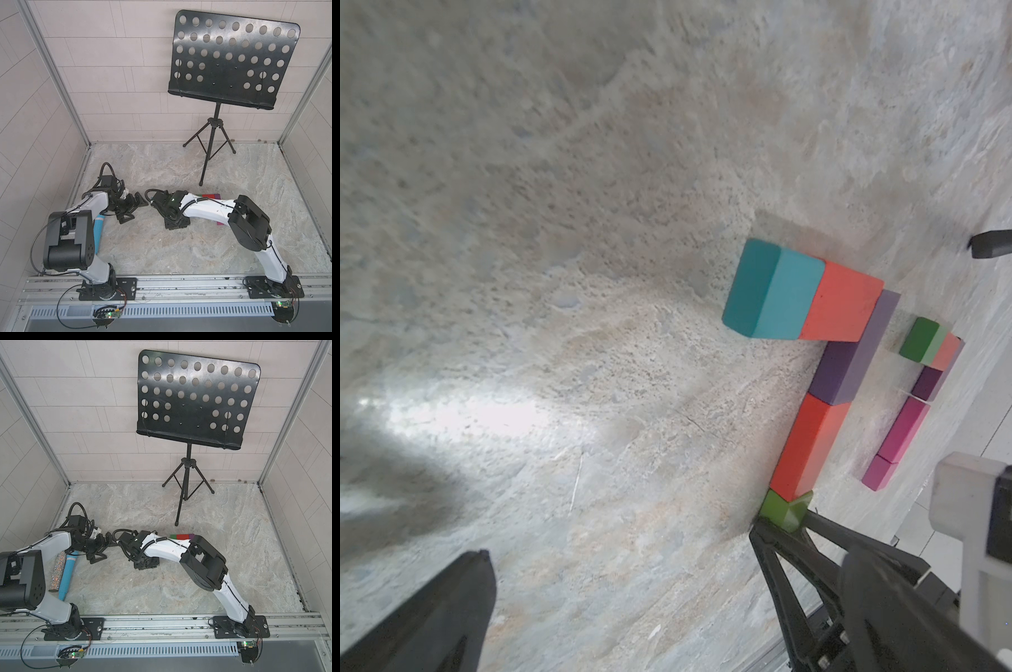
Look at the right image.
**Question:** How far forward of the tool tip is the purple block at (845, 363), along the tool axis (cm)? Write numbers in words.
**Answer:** ten centimetres

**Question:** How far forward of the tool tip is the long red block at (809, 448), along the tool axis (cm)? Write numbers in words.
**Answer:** ten centimetres

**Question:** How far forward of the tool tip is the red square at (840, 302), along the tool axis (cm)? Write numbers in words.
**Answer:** eight centimetres

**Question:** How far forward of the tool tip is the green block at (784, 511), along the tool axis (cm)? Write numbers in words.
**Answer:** nine centimetres

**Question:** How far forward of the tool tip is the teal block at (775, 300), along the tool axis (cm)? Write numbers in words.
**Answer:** six centimetres

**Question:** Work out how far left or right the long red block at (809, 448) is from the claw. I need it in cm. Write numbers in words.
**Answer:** eight centimetres to the right

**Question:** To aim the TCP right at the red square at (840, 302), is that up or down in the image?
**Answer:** up

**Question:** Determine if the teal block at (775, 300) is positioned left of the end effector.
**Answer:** no

